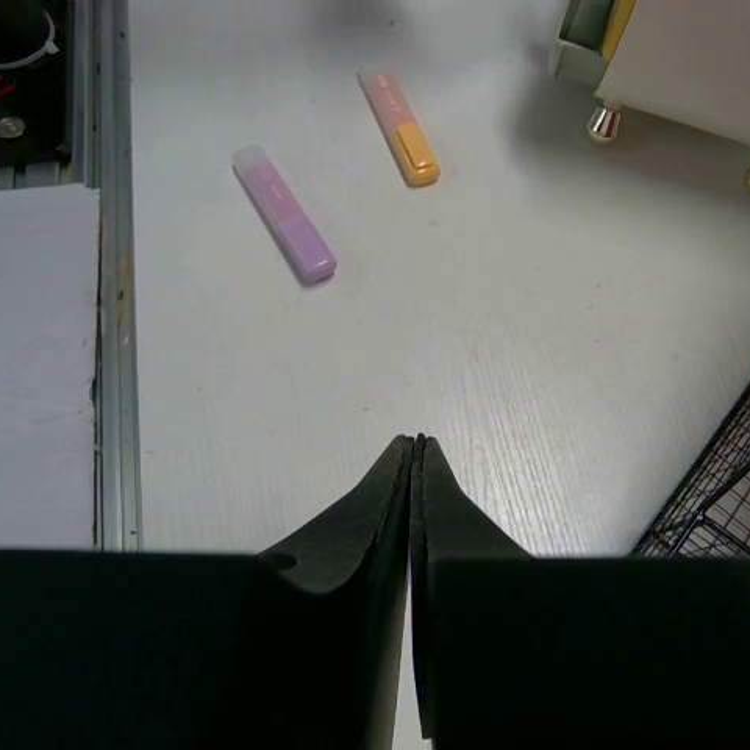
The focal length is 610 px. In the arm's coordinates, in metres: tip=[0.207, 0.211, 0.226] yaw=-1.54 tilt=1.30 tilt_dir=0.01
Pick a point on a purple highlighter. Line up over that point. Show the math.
Purple highlighter: pixel (286, 219)
Going straight down, the gripper lands at: (395, 565)
Error right in the picture: about -0.081 m
Error up in the picture: about 0.218 m
Picture right, in the arm's axes = (cos(yaw), sin(yaw)) = (cos(-1.54), sin(-1.54)) = (0.031, -1.000)
Picture up, in the arm's axes = (-sin(yaw), cos(yaw)) = (1.000, 0.031)
Move = error right * picture right + error up * picture up = -0.081 * (0.031, -1.000) + 0.218 * (1.000, 0.031) = (0.215, 0.088) m
Goal = tip + move = (0.207, 0.211) + (0.215, 0.088) = (0.422, 0.299) m
Distance to move = sqrt(0.215^2 + 0.088^2) = 0.232 m
Already lined up (within 0.02 m)? 0.232 >= 0.02, so no
